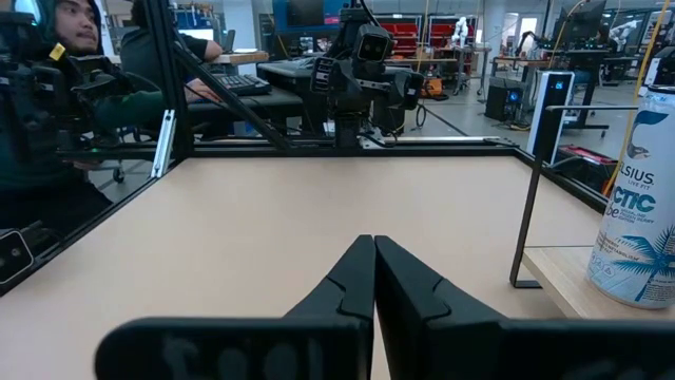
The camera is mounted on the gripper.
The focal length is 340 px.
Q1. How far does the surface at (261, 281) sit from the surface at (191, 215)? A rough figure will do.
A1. Straight-line distance, the surface at (191, 215) to the surface at (261, 281): 220mm.

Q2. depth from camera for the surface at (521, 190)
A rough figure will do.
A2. Along the camera's viewing axis, the surface at (521, 190) is 607mm out.

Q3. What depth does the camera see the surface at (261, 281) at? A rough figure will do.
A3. From the lens, the surface at (261, 281) is about 382mm away.

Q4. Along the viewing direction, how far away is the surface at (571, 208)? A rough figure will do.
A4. The surface at (571, 208) lies at roughly 509mm from the camera.

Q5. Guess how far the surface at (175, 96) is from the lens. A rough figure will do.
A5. The camera's distance to the surface at (175, 96) comes out to 730mm.

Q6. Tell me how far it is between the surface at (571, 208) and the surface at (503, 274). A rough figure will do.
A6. Measured point to point, the surface at (571, 208) and the surface at (503, 274) are 219mm apart.

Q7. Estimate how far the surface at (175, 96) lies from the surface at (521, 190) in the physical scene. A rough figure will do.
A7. Between the surface at (521, 190) and the surface at (175, 96), the distance is 719mm.

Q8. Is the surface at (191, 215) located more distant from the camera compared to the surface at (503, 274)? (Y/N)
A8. Y.

